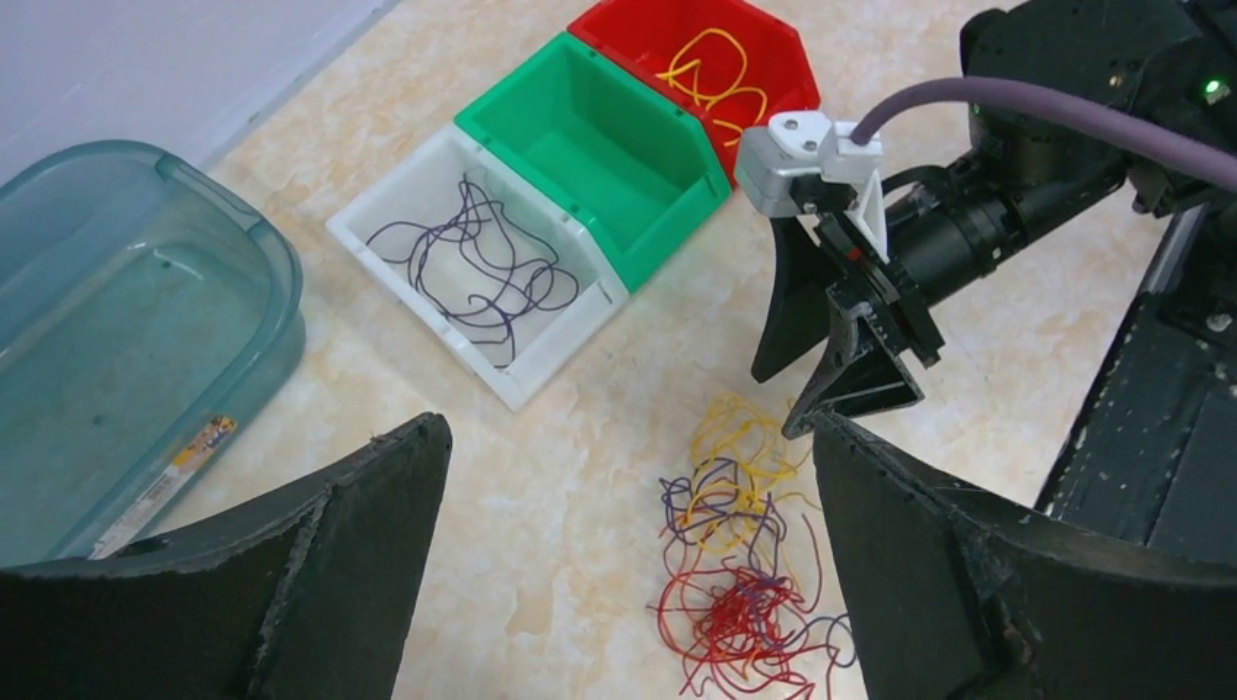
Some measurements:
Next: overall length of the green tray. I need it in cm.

18.4

